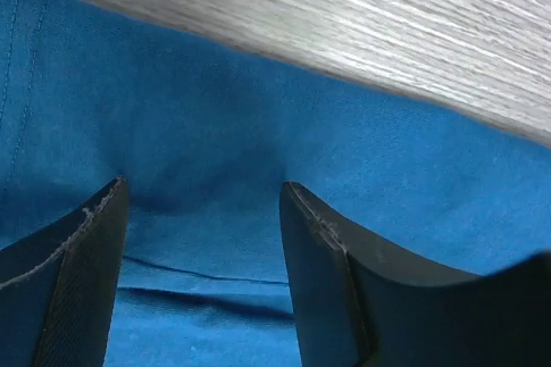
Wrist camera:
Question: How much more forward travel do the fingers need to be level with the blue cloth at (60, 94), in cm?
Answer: About 1.1 cm, forward only.

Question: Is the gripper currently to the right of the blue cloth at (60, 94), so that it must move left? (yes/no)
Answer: yes

